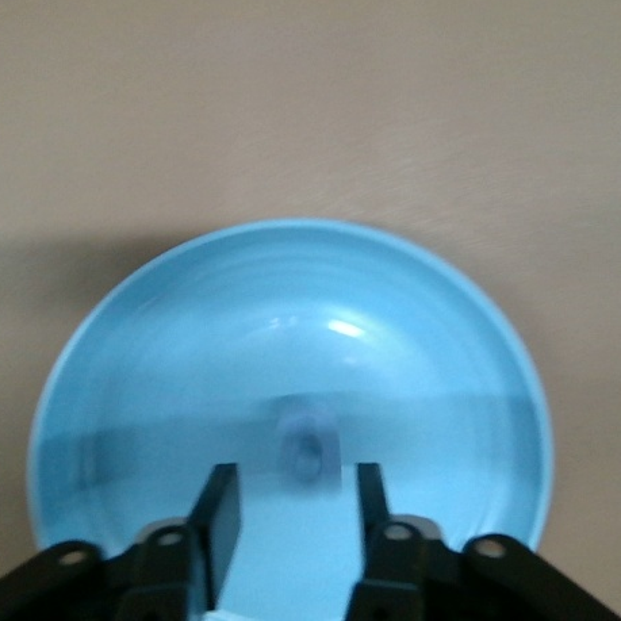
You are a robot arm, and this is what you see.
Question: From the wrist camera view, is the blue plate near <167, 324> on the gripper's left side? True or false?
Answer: True.

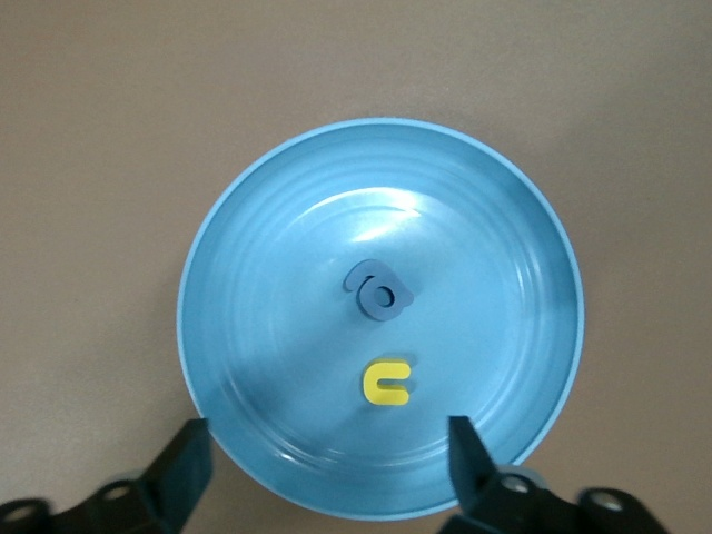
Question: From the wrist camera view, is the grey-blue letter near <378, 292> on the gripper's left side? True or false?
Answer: False.

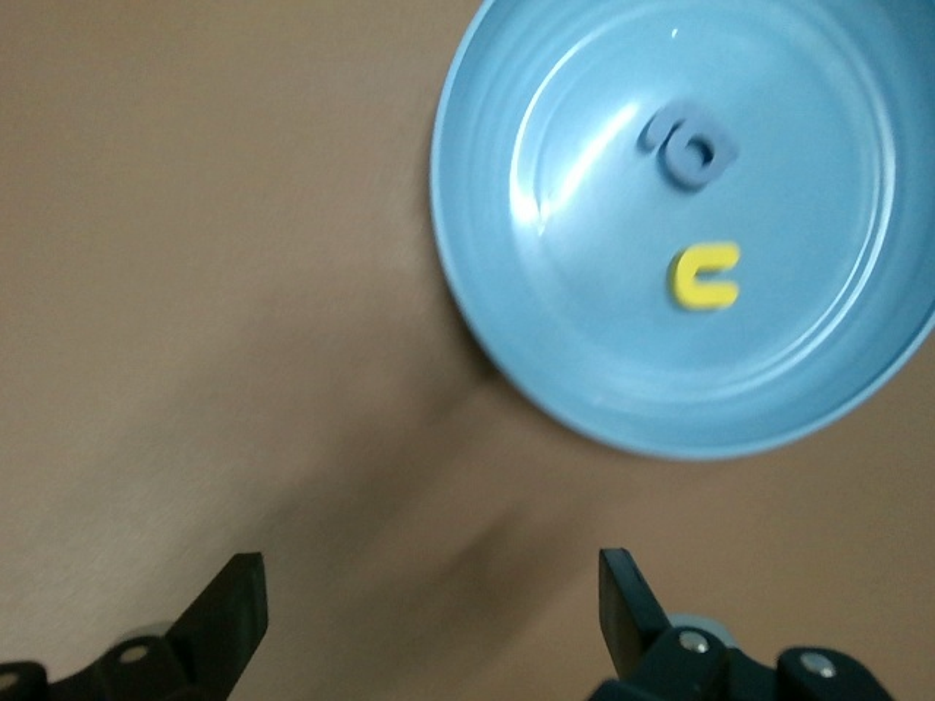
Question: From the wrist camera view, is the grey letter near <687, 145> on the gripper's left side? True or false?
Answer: False.

